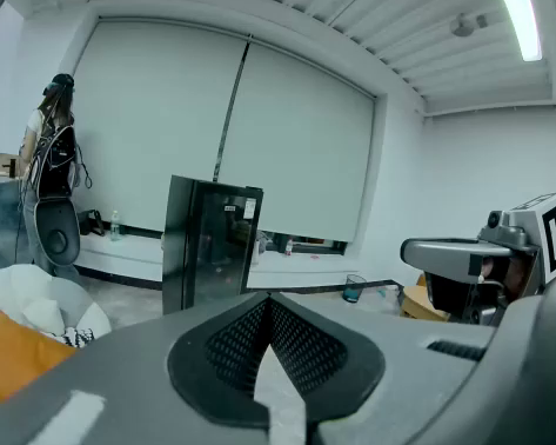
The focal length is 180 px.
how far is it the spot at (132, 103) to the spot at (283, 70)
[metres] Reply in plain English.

I'd say 1.51 metres.

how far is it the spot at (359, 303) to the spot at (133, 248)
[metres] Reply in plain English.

I'd say 2.38 metres.

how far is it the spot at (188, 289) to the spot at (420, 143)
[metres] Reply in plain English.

I'd say 3.24 metres.

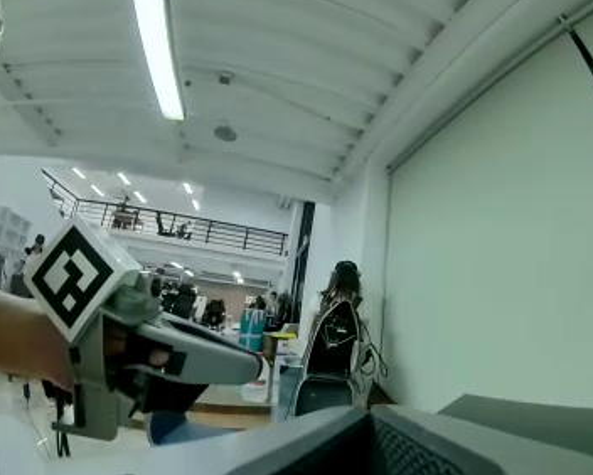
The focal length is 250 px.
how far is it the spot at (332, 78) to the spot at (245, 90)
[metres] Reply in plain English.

I'd say 0.74 metres.

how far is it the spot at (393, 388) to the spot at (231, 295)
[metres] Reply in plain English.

I'd say 6.39 metres.

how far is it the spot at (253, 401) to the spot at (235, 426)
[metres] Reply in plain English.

I'd say 0.44 metres.

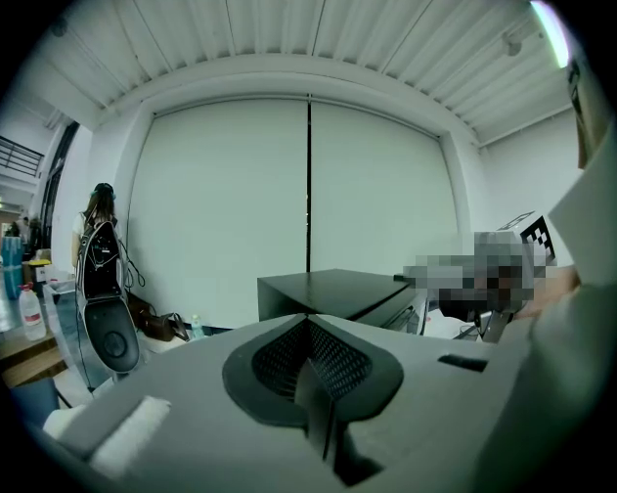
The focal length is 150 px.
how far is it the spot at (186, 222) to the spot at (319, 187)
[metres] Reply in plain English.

I'd say 1.07 metres.

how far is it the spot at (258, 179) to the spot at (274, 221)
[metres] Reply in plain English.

I'd say 0.35 metres.

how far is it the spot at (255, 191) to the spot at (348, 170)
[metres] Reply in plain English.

I'd say 0.77 metres.

